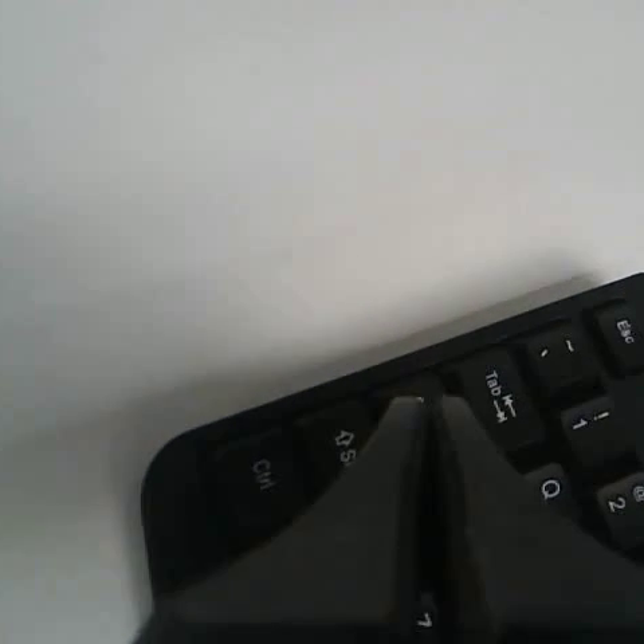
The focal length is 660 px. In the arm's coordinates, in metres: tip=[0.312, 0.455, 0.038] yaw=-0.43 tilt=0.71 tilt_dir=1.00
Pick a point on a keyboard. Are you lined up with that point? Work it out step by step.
Keyboard: at (582, 430)
Spot straight below the gripper: (399, 495)
Error right in the image ~ 0.042 m
Error up in the image ~ 0.014 m
Image right, in the arm's axes = (cos(yaw), sin(yaw)) = (cos(-0.43), sin(-0.43)) = (0.909, -0.417)
Image up, in the arm's axes = (-sin(yaw), cos(yaw)) = (0.417, 0.909)
Move = error right * image right + error up * image up = 0.042 * (0.909, -0.417) + 0.014 * (0.417, 0.909) = (0.044, -0.005) m
New position = tip + move = (0.312, 0.455) + (0.044, -0.005) = (0.356, 0.450) m
Length of the move = sqrt(0.044**2 + (-0.005)**2) = 0.044 m
Lined up (within 0.02 m)? 0.044 >= 0.02, so no
